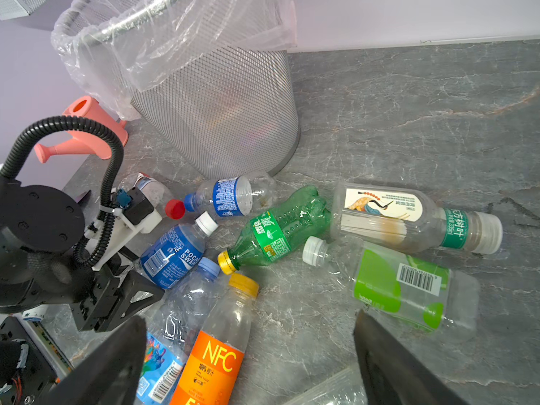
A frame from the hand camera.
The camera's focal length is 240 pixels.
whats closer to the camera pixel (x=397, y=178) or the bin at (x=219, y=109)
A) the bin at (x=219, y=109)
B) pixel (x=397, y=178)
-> A) the bin at (x=219, y=109)
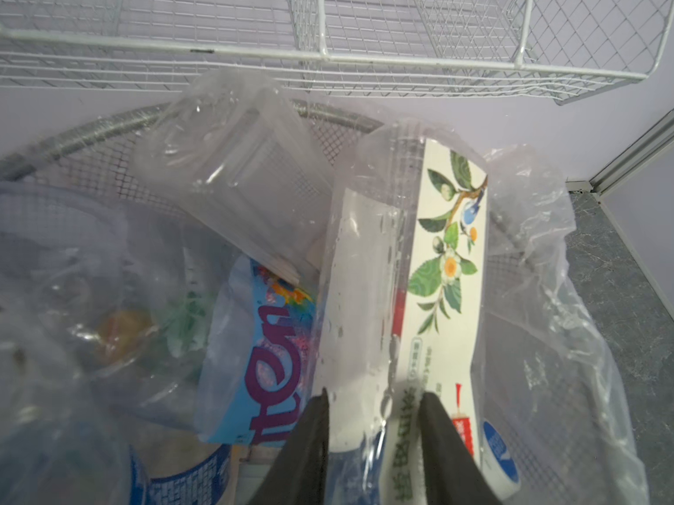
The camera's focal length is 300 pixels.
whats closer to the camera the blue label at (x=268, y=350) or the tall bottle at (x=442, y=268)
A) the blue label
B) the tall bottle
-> B) the tall bottle
